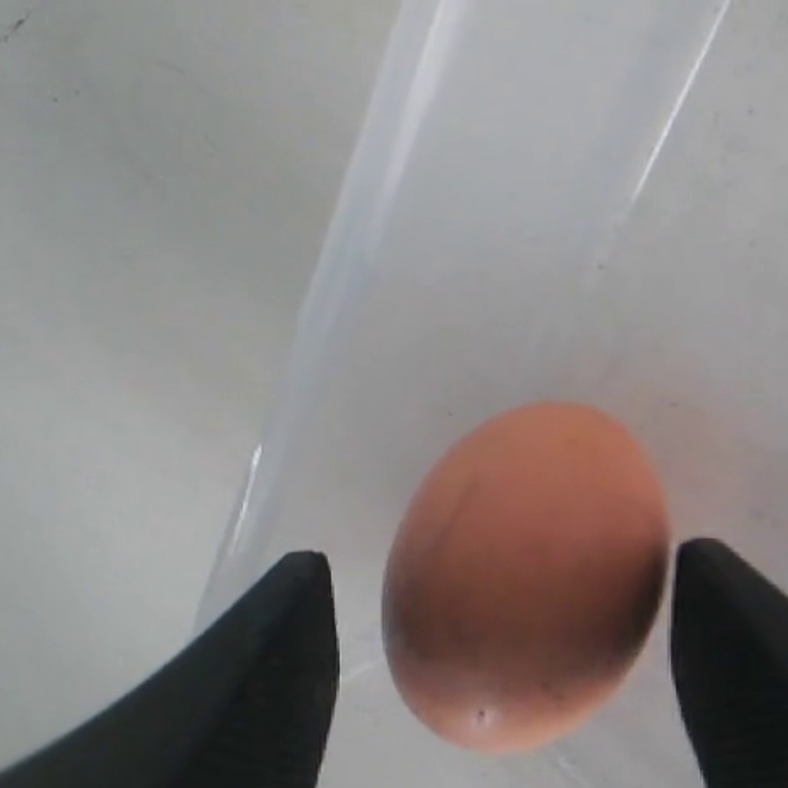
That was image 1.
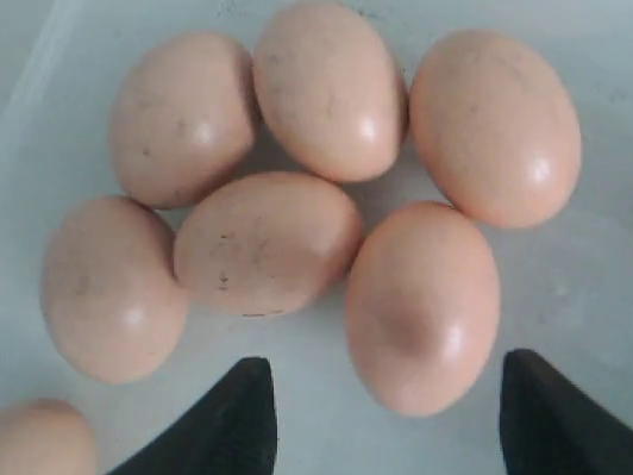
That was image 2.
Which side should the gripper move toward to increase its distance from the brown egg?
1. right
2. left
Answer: 2. left
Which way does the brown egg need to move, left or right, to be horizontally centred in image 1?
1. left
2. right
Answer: 1. left
